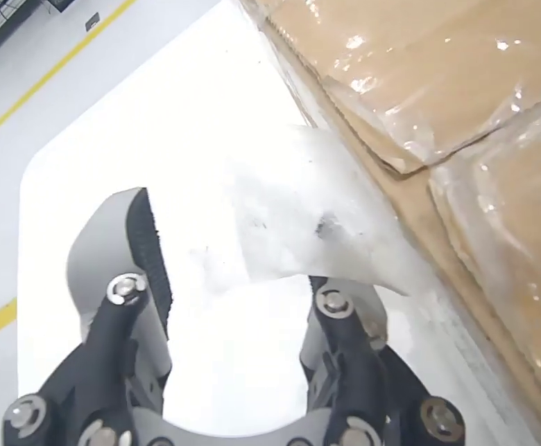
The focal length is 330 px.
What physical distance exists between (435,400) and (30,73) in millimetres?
2782

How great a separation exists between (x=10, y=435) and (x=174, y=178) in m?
0.295

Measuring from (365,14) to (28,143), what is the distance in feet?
7.161

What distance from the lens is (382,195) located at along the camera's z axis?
8.5 centimetres

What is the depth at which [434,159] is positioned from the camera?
7.5 centimetres

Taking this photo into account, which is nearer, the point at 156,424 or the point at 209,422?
the point at 156,424

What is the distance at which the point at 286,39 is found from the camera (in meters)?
0.106

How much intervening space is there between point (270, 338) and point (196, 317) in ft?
0.222

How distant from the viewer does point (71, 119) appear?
1615 mm

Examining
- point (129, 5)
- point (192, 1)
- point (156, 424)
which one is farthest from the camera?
point (129, 5)

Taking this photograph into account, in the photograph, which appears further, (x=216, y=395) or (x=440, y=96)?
(x=216, y=395)

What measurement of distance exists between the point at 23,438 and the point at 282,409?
19.7 centimetres

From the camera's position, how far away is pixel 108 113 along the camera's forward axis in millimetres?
421

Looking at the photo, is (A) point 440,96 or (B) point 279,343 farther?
(B) point 279,343

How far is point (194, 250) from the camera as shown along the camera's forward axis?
29.7 cm

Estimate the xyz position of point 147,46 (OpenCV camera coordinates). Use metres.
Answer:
(-0.607, -0.882, 1.564)

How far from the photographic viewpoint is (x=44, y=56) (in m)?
2.034

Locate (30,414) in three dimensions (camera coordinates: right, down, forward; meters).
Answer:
(-0.050, 0.041, 0.063)

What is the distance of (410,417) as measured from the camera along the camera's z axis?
7.4cm

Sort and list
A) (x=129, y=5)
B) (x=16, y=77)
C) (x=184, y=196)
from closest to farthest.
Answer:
(x=184, y=196) → (x=129, y=5) → (x=16, y=77)

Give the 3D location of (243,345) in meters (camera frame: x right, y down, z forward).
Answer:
(-0.020, 0.094, 0.253)

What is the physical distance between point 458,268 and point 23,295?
45.6 cm

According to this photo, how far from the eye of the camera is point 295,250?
0.097m
